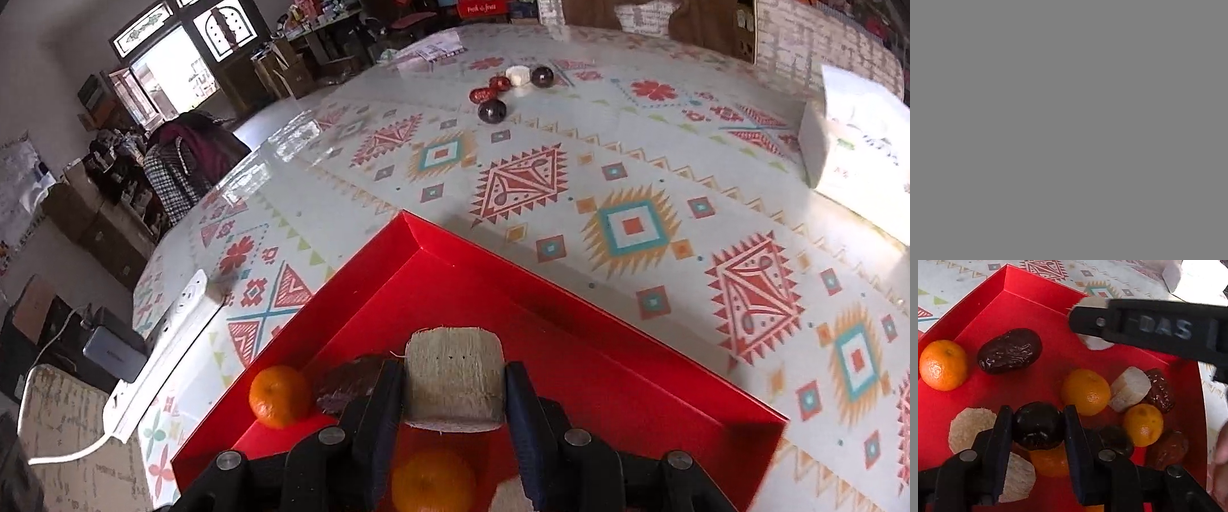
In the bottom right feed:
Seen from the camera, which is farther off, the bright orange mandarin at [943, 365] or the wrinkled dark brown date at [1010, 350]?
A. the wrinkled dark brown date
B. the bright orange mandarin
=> A. the wrinkled dark brown date
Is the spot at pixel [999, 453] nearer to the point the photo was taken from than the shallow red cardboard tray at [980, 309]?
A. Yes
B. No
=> A. Yes
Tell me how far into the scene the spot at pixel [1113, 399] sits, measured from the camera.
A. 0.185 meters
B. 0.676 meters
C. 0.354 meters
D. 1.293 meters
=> A. 0.185 meters
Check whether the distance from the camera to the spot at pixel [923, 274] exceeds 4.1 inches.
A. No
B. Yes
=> B. Yes
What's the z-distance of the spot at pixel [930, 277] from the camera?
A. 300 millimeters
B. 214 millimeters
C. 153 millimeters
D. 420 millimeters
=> B. 214 millimeters
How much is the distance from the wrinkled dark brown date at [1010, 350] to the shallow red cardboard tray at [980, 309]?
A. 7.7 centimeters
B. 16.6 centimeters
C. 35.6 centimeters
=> A. 7.7 centimeters
